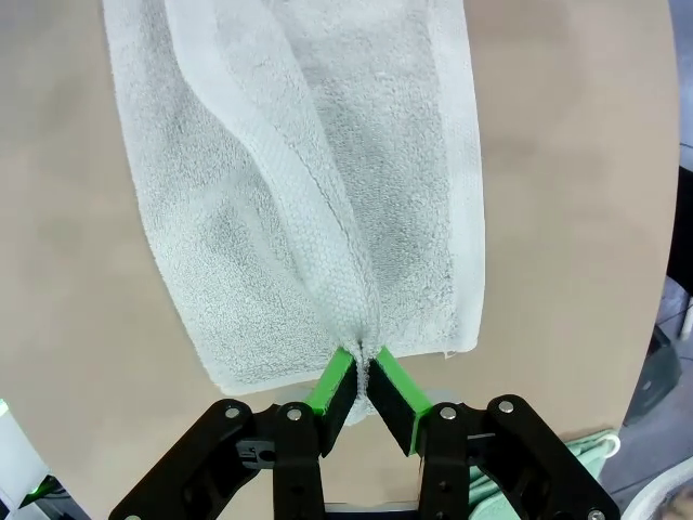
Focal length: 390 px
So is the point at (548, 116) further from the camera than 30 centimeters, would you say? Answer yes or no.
No.
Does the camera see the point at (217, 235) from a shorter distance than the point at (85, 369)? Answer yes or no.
Yes.
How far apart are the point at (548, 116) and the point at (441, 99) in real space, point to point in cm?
6.3 centimeters.
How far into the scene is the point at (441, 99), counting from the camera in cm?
18.2 centimeters.
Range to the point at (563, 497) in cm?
6.8 centimeters.
